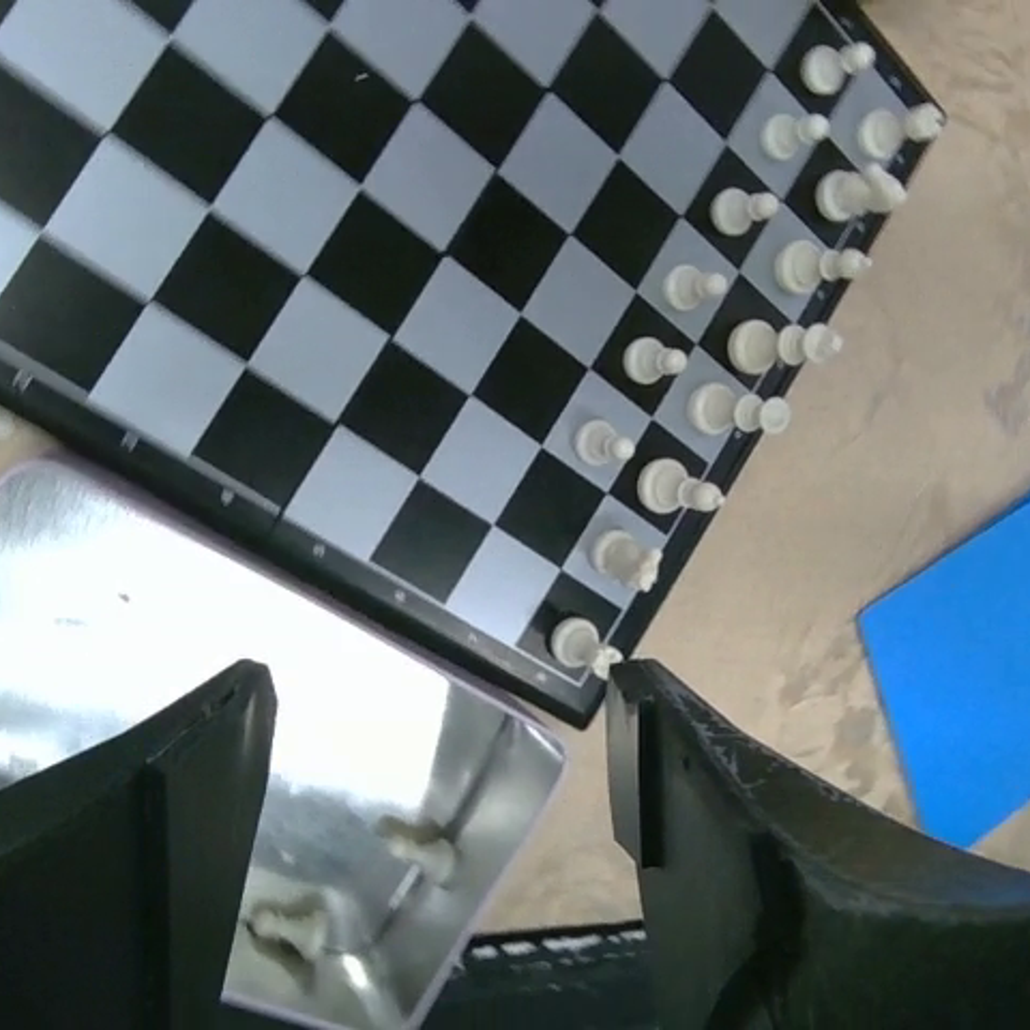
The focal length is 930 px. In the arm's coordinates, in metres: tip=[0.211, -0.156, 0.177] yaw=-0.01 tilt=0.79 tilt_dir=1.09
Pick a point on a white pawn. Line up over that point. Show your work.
White pawn: at (743, 209)
Where the gripper would land: (269, 539)
Gap right in the image ≈ 0.165 m
Gap up in the image ≈ 0.110 m
Image right, in the arm's axes = (cos(yaw), sin(yaw)) = (cos(-0.01), sin(-0.01)) = (1.000, -0.010)
Image up, in the arm's axes = (-sin(yaw), cos(yaw)) = (0.010, 1.000)
Move = gap right × image right + gap up × image up = 0.165 × (1.000, -0.010) + 0.110 × (0.010, 1.000) = (0.166, 0.108) m
Goal = tip + move = (0.211, -0.156) + (0.166, 0.108) = (0.377, -0.048) m
Distance to move = √(0.166² + 0.108²) = 0.198 m
Lined up before moving (within 0.02 m)? 0.198 ≥ 0.02, so no
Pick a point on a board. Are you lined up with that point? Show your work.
Board: at (282, 234)
Where the gripper would land: (269, 539)
Gap right in the image ≈ 0.005 m
Gap up in the image ≈ 0.090 m
Image right, in the arm's axes = (cos(yaw), sin(yaw)) = (cos(-0.01), sin(-0.01)) = (1.000, -0.010)
Image up, in the arm's axes = (-sin(yaw), cos(yaw)) = (0.010, 1.000)
Move = gap right × image right + gap up × image up = 0.005 × (1.000, -0.010) + 0.090 × (0.010, 1.000) = (0.006, 0.090) m
Goal = tip + move = (0.211, -0.156) + (0.006, 0.090) = (0.217, -0.066) m
Distance to move = √(0.006² + 0.090²) = 0.090 m
Lined up (within 0.02 m)? 0.090 ≥ 0.02, so no
